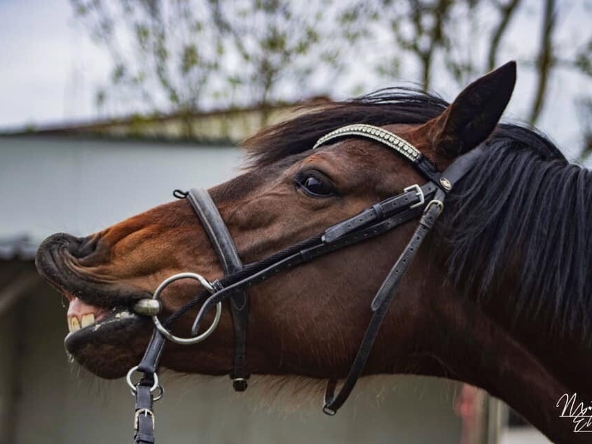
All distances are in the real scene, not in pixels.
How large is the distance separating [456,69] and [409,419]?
5002 mm

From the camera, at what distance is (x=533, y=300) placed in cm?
222

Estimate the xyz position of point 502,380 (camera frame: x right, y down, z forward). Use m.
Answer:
(0.62, 0.47, 2.32)

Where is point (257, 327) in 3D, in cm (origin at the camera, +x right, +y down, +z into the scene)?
(-11, 31, 230)

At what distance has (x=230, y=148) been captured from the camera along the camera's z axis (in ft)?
31.9

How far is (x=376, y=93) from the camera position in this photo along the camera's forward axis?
2.72m

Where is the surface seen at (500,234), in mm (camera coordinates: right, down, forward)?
(597, 35, 2261)

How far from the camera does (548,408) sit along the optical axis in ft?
7.42

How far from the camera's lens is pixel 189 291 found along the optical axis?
225cm

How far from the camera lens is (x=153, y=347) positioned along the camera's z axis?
2.22 m

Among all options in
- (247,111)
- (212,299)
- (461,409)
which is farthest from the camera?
(247,111)

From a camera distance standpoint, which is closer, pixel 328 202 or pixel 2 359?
pixel 328 202

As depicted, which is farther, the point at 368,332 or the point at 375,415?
the point at 375,415

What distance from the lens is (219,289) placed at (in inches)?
88.1

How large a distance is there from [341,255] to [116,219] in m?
7.25

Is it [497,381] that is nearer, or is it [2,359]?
[497,381]

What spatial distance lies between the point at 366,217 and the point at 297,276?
27 centimetres

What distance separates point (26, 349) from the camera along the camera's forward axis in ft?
35.6

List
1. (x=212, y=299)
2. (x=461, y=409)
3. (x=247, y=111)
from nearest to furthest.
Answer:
(x=212, y=299) < (x=461, y=409) < (x=247, y=111)

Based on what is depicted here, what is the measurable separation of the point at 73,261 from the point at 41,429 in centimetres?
940

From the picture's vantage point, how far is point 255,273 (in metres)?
2.26

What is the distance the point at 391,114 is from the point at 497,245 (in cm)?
62

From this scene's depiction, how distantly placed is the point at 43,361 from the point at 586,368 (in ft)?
31.9
